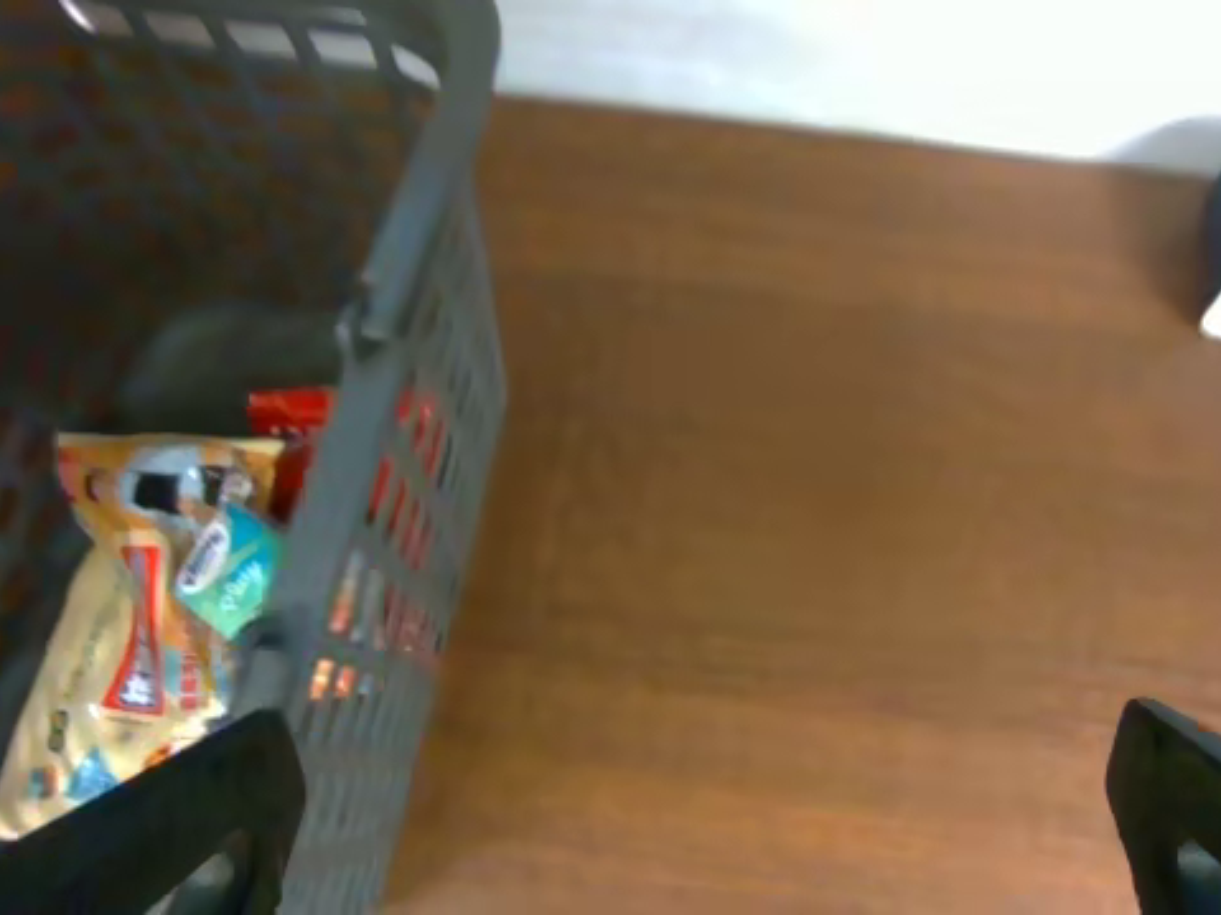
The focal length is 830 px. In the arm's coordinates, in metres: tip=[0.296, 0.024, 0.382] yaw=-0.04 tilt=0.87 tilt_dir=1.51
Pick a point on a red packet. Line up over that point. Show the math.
Red packet: at (291, 415)
Where the gripper would land: (689, 807)
Offset right in the picture ~ -0.231 m
Offset up in the picture ~ 0.200 m
Picture right, in the arm's axes = (cos(yaw), sin(yaw)) = (cos(-0.04), sin(-0.04)) = (0.999, -0.040)
Picture up, in the arm's axes = (-sin(yaw), cos(yaw)) = (0.040, 0.999)
Move = offset right * picture right + offset up * picture up = -0.231 * (0.999, -0.040) + 0.200 * (0.040, 0.999) = (-0.223, 0.209) m
New position = tip + move = (0.296, 0.024) + (-0.223, 0.209) = (0.073, 0.233) m
Distance to move = sqrt((-0.223)**2 + 0.209**2) = 0.306 m
Lined up before the move (within 0.02 m)? 0.306 >= 0.02, so no
